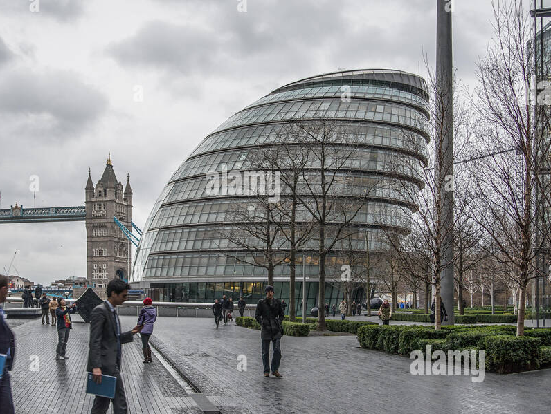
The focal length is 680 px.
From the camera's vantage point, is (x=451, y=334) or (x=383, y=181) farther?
(x=383, y=181)

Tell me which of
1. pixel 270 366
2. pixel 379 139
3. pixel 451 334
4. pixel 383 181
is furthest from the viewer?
pixel 379 139

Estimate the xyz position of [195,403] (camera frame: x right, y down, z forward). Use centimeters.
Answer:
(-150, 369, 1272)

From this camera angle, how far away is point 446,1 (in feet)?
111

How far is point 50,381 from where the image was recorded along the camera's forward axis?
15.8 m

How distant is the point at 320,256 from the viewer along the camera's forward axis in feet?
108

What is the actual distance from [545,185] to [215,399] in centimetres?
1412

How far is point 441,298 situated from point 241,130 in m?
36.6

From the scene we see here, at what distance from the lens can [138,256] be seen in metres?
77.0

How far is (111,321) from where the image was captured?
8662 millimetres

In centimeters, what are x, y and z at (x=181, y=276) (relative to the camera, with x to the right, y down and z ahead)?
(-869, 647, 6276)

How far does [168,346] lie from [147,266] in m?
42.3

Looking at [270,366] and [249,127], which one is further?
[249,127]

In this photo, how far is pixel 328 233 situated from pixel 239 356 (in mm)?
27914

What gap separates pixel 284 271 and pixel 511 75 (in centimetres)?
4168

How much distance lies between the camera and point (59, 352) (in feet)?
69.4

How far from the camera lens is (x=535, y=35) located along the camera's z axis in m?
24.1

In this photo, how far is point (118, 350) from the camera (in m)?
8.78

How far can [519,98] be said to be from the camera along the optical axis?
2172 centimetres

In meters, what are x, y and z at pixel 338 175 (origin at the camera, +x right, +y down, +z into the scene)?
(5.17, -2.64, 57.20)

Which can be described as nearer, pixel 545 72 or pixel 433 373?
pixel 433 373

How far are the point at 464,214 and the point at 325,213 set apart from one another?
6665 mm

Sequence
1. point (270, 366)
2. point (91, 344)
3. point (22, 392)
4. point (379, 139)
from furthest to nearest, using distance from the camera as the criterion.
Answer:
point (379, 139) > point (270, 366) > point (22, 392) > point (91, 344)
